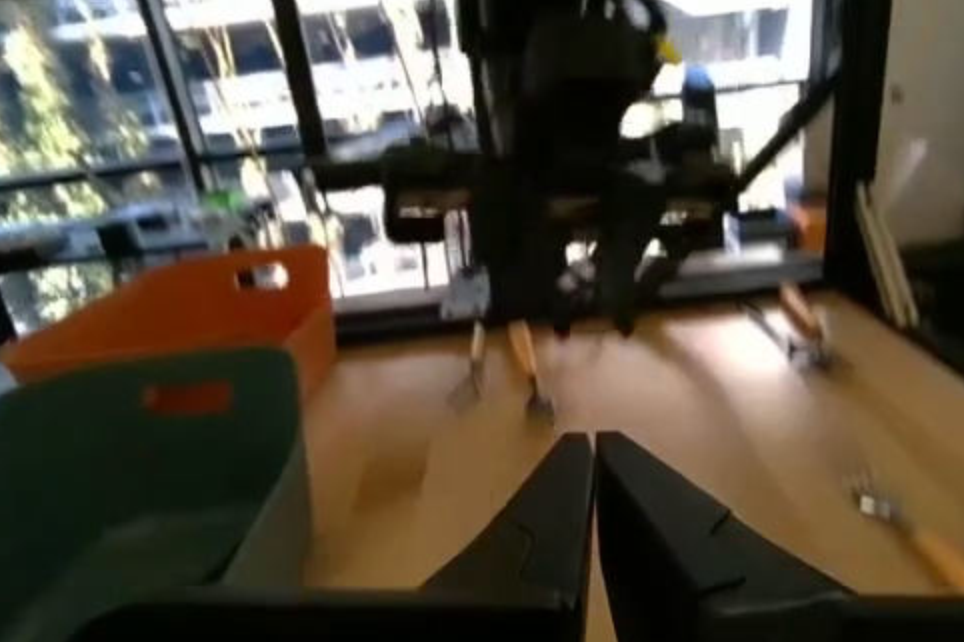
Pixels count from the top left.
**Question:** Could you tell me how far to the left or right the green plastic bin at <111, 491> is from the fingers?
**Answer:** Left 28.9 centimetres.

**Question:** Approach-axis distance from fingertips to the green plastic bin at <111, 491>, please.
**Answer:** Approximately 27.1 centimetres.

**Question:** vertical offset of the green plastic bin at <111, 491> from the tool axis in the gripper's own frame?
**Answer:** Down 18.2 centimetres.

